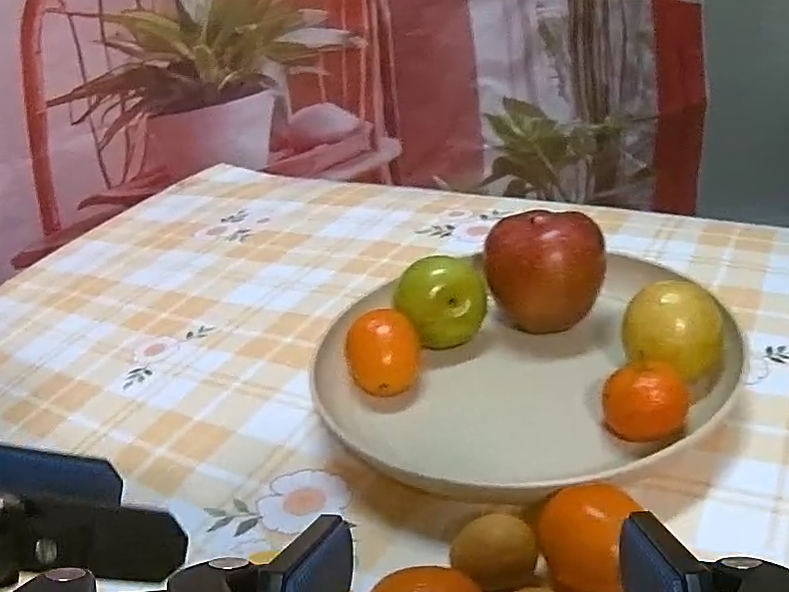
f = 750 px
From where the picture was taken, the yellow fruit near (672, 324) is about 31.3cm away.
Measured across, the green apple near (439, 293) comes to 4.2cm.
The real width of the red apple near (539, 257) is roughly 5.8cm.
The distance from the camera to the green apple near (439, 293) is 35.2cm.
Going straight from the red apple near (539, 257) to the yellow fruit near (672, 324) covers 7.2cm.
